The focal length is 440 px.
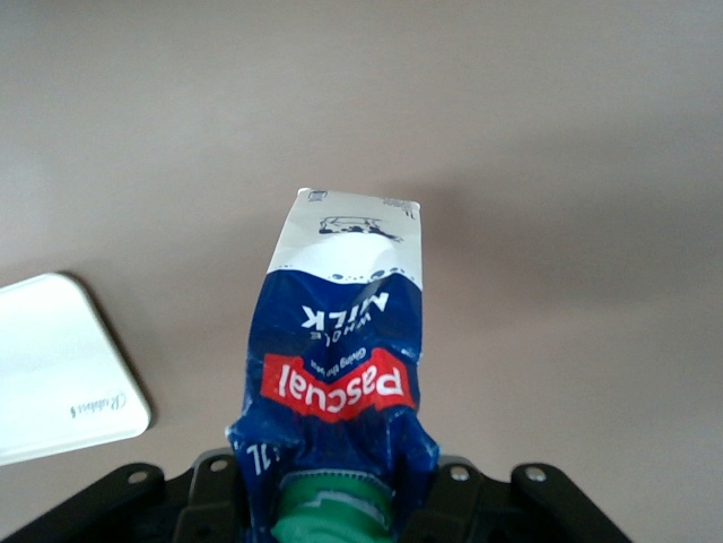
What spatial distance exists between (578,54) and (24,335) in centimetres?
65.3

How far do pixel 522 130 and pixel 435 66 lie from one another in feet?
0.305

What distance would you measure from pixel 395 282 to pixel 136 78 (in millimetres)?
382

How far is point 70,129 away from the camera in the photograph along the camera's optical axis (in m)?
0.425

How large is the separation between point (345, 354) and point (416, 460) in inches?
1.43

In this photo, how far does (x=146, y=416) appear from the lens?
0.528 meters

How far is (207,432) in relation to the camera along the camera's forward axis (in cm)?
53.6

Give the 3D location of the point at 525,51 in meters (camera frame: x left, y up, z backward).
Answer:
(-0.133, 0.182, -0.357)

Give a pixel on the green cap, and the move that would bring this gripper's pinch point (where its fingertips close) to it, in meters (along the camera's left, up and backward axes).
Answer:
(334, 505), offset (-0.004, 0.005, 0.061)

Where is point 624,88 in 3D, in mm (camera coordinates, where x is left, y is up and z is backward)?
(-215, 152, -358)

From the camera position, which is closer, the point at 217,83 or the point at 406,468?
the point at 406,468

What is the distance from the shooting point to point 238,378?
504 mm

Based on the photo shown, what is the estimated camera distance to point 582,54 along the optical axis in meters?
0.353

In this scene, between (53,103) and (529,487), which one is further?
(53,103)

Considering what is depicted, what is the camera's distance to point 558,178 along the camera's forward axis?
388 mm

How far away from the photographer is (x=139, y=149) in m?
0.424

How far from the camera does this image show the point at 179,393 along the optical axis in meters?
0.520

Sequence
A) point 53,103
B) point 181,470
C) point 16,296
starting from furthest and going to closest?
1. point 181,470
2. point 16,296
3. point 53,103
